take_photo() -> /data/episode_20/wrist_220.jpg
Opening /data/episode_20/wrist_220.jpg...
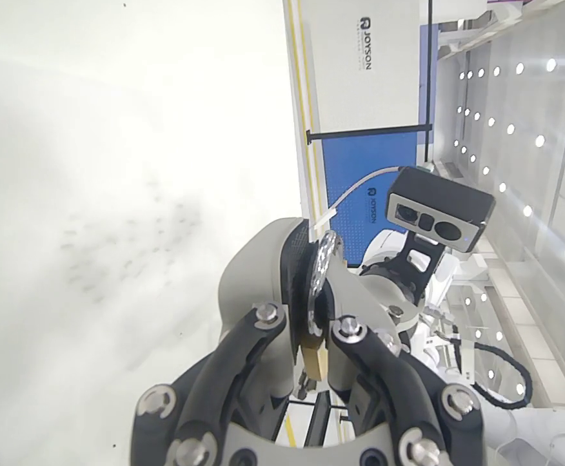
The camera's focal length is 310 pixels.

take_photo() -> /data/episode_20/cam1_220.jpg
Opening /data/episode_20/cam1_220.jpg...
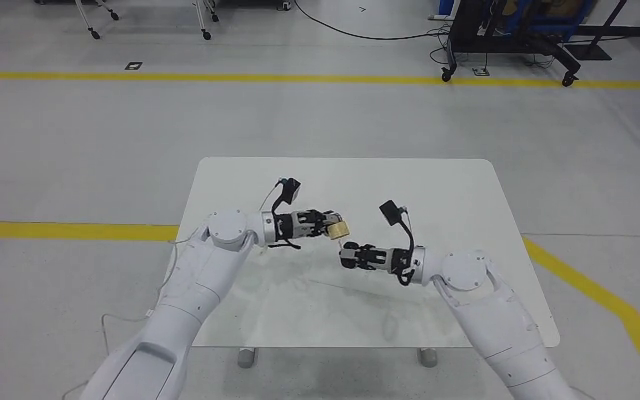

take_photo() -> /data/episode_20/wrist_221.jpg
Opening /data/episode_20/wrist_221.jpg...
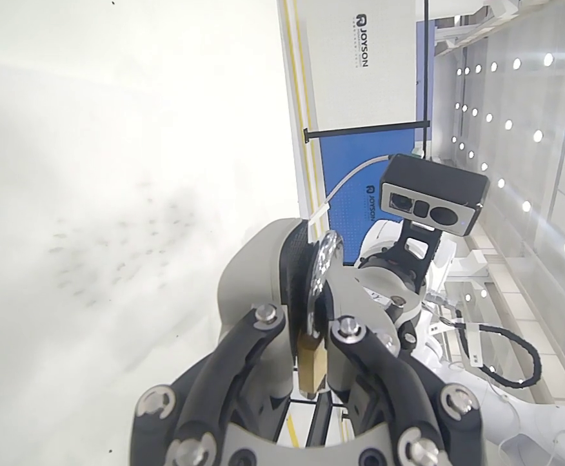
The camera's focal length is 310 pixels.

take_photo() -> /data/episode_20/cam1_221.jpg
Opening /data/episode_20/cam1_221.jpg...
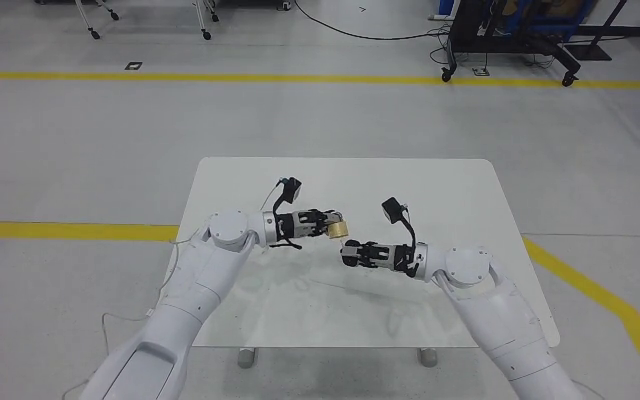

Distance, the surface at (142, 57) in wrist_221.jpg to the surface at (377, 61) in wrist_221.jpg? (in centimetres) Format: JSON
{"value_cm": 261.6}
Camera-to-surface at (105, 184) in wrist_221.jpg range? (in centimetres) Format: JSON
{"value_cm": 22.4}
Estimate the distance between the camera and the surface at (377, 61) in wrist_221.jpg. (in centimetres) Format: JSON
{"value_cm": 240.8}
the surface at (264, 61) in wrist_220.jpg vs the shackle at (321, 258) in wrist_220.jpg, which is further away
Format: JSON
{"value": "surface at (264, 61) in wrist_220.jpg"}
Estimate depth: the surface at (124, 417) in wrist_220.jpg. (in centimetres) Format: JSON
{"value_cm": 23.9}
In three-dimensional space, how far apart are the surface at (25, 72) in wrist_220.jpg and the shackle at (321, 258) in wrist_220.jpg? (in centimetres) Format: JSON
{"value_cm": 18.8}
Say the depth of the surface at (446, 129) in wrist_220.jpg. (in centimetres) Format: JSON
{"value_cm": 647.4}
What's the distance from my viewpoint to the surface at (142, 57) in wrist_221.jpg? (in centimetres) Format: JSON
{"value_cm": 25.6}
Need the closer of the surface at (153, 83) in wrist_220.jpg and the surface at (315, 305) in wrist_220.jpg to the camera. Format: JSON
{"value": "surface at (315, 305) in wrist_220.jpg"}
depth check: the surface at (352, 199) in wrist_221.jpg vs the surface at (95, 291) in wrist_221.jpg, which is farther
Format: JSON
{"value": "surface at (352, 199) in wrist_221.jpg"}
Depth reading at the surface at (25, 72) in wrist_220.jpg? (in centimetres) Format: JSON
{"value_cm": 17.2}
